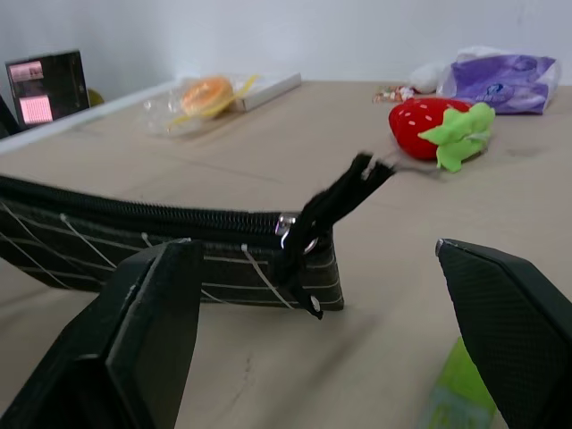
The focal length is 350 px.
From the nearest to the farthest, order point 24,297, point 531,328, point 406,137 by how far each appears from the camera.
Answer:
1. point 531,328
2. point 24,297
3. point 406,137

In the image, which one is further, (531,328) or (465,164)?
(465,164)

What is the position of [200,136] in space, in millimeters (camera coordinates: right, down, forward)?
(-125, -124, 553)

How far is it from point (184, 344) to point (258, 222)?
59mm

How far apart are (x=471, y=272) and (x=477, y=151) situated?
0.320 metres

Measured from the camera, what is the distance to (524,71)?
429 millimetres

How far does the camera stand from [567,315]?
0.061 metres

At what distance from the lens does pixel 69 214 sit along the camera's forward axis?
0.164m

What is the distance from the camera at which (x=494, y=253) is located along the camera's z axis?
8.1cm

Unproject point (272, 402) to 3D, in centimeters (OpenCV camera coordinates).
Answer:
(-0.4, 9.3, 17.4)

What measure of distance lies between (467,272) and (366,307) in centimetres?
13.5

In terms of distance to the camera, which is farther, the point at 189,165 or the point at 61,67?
the point at 61,67

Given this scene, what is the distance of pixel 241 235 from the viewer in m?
0.132

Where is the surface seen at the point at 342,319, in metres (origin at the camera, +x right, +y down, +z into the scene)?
(0.037, 0.062, 0.210)

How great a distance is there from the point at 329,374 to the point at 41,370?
0.505 ft

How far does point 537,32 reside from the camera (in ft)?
1.608

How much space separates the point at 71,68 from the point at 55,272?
3.216 feet

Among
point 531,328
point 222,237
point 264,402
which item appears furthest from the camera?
point 264,402

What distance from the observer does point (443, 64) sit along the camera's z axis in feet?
1.849

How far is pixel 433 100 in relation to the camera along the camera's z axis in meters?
0.366

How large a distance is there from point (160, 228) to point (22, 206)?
0.295 feet

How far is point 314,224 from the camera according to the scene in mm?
112

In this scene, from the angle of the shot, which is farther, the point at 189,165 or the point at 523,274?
the point at 189,165
